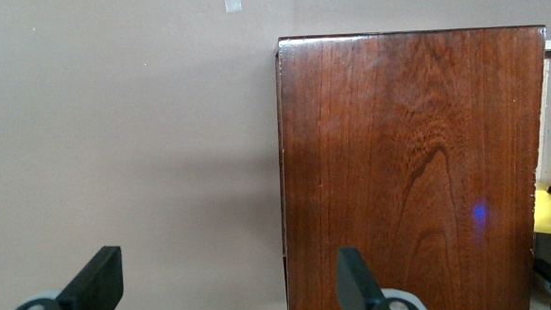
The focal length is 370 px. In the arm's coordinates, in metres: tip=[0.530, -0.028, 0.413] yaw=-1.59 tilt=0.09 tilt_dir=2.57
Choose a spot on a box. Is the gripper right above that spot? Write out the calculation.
Box: pixel (408, 175)
Where the gripper would land: (257, 118)
Error right in the image ≈ 0.160 m
Error up in the image ≈ -0.027 m
Image right, in the arm's axes = (cos(yaw), sin(yaw)) = (cos(-1.59), sin(-1.59)) = (-0.019, -1.000)
Image up, in the arm's axes = (-sin(yaw), cos(yaw)) = (1.000, -0.019)
Move = error right × image right + error up × image up = 0.160 × (-0.019, -1.000) + (-0.027) × (1.000, -0.019) = (-0.030, -0.159) m
Target = tip + move = (0.530, -0.028) + (-0.030, -0.159) = (0.500, -0.187) m
Length of the move = √((-0.030)² + (-0.159)²) = 0.162 m
Lined up (within 0.02 m)? 0.162 ≥ 0.02, so no
